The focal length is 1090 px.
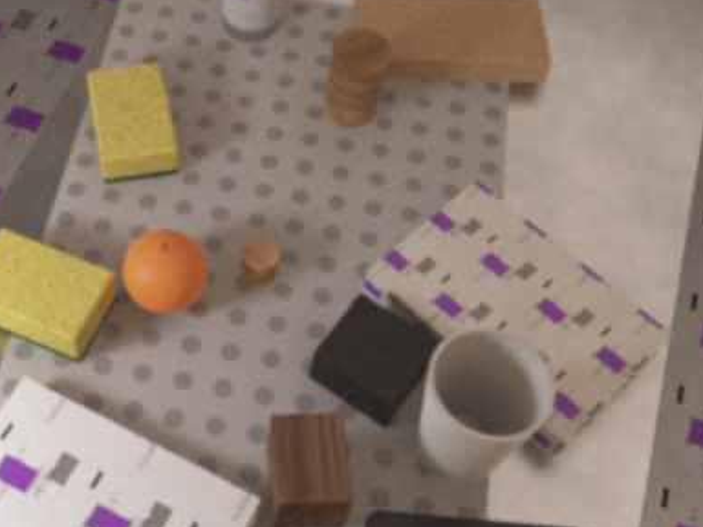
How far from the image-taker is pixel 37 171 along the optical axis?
32.88 inches

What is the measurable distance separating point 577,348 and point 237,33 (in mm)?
384

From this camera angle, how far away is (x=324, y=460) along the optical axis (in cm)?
68.7

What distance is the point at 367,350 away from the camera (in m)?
0.743

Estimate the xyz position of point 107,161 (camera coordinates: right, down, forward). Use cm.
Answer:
(-18.4, -7.7, 81.1)

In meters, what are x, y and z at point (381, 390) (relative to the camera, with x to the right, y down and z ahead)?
(0.019, 0.083, 0.729)

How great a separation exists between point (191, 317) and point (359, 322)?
0.124 metres

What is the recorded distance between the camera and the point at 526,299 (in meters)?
0.795

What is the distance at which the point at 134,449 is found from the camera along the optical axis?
70.5cm

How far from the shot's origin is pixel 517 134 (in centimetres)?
91.2

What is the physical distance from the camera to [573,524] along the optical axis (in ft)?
2.439

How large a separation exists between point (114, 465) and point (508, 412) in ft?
0.841

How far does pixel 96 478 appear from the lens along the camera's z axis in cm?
69.1
